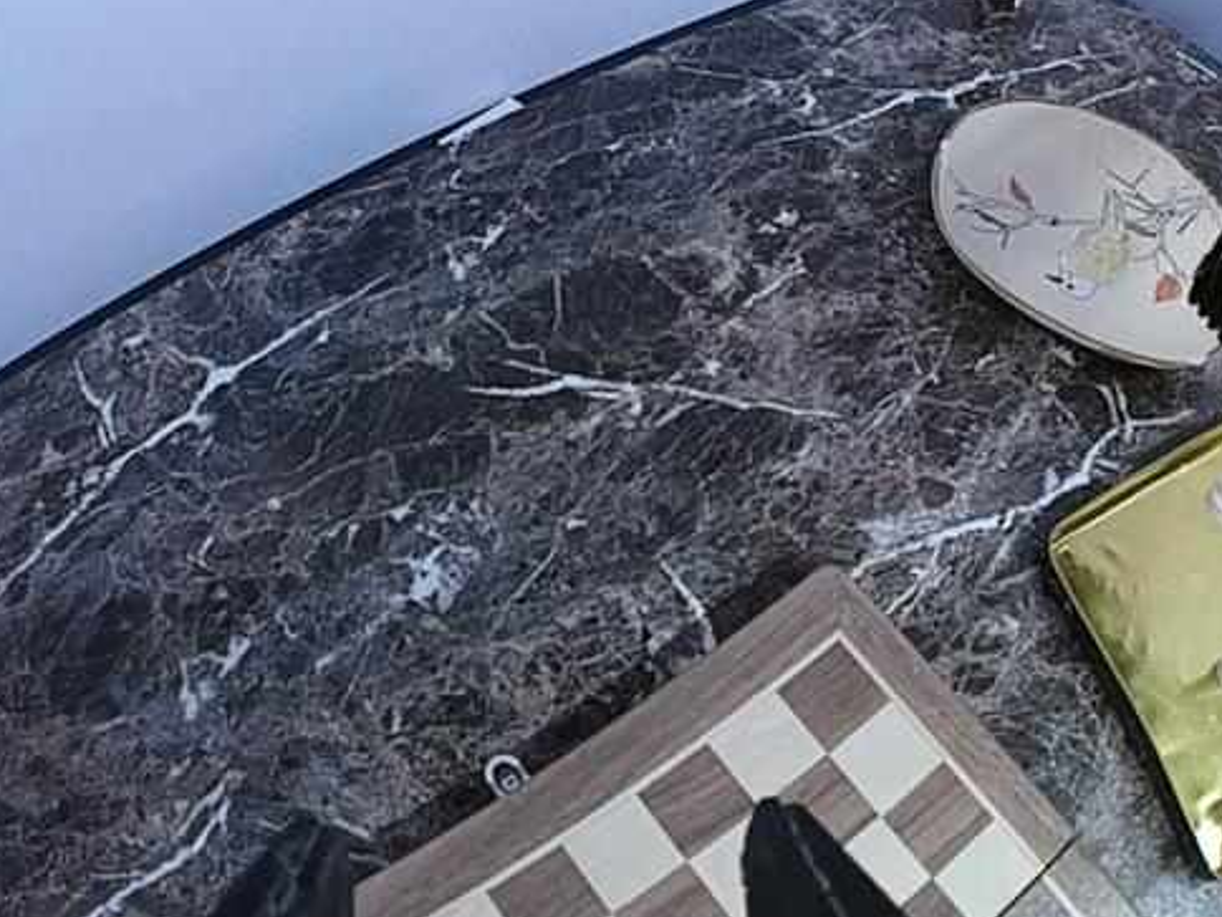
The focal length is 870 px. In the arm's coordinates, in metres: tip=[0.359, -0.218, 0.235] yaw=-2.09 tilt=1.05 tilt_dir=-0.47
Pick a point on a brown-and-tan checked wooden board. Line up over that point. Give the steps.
Brown-and-tan checked wooden board: at (592, 885)
Going straight down, the gripper lands at: (597, 907)
Offset right in the picture ~ -0.001 m
Offset up in the picture ~ 0.008 m
Picture right, in the arm's axes = (cos(yaw), sin(yaw)) = (cos(-2.09), sin(-2.09)) = (-0.496, -0.868)
Picture up, in the arm's axes = (-sin(yaw), cos(yaw)) = (0.868, -0.496)
Move = offset right * picture right + offset up * picture up = -0.001 * (-0.496, -0.868) + 0.008 * (0.868, -0.496) = (0.007, -0.003) m
Target = tip + move = (0.359, -0.218) + (0.007, -0.003) = (0.366, -0.221) m
Length of the move = sqrt(0.007**2 + (-0.003)**2) = 0.008 m
Lined up before the move (within 0.02 m)? 0.008 < 0.02, so yes
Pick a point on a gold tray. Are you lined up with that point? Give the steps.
Gold tray: at (1170, 587)
Going straight down, the gripper lands at: (597, 907)
Offset right in the picture ~ 0.258 m
Offset up in the picture ~ 0.097 m
Picture right, in the arm's axes = (cos(yaw), sin(yaw)) = (cos(-2.09), sin(-2.09)) = (-0.496, -0.868)
Picture up, in the arm's axes = (-sin(yaw), cos(yaw)) = (0.868, -0.496)
Move = offset right * picture right + offset up * picture up = 0.258 * (-0.496, -0.868) + 0.097 * (0.868, -0.496) = (-0.044, -0.272) m
Target = tip + move = (0.359, -0.218) + (-0.044, -0.272) = (0.315, -0.490) m
Length of the move = sqrt((-0.044)**2 + (-0.272)**2) = 0.276 m
Lined up (within 0.02 m)? 0.276 >= 0.02, so no
